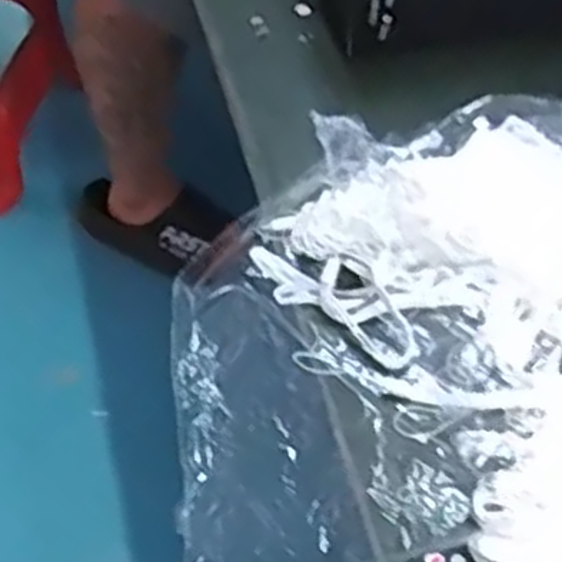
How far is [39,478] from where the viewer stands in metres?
1.40

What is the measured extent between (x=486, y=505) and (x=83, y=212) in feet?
3.80

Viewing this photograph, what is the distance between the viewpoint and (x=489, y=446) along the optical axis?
42.3 cm

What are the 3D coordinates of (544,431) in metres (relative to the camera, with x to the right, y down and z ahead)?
(0.113, 0.066, 0.427)

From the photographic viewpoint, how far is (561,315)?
470 millimetres

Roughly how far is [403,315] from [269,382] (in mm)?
71

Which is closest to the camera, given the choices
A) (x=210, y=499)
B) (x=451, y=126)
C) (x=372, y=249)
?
(x=210, y=499)

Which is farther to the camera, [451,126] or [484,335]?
[451,126]

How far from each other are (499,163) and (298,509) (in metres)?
0.21

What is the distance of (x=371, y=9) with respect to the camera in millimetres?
574

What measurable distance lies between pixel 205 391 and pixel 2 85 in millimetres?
1107

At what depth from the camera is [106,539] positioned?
1351 mm

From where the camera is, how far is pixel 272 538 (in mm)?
409

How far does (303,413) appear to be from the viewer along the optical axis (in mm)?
445

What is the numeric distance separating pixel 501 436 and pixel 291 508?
9.6 centimetres

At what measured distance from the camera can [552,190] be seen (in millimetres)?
507

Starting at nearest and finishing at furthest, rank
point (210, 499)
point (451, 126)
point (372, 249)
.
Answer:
point (210, 499) → point (372, 249) → point (451, 126)

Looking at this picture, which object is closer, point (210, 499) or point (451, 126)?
point (210, 499)

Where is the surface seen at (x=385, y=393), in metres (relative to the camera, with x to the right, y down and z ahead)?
(0.047, 0.052, 0.443)

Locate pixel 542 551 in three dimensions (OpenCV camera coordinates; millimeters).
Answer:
(105, 109, 393)

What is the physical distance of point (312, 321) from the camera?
47.2 centimetres

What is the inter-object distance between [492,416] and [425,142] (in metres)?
0.16
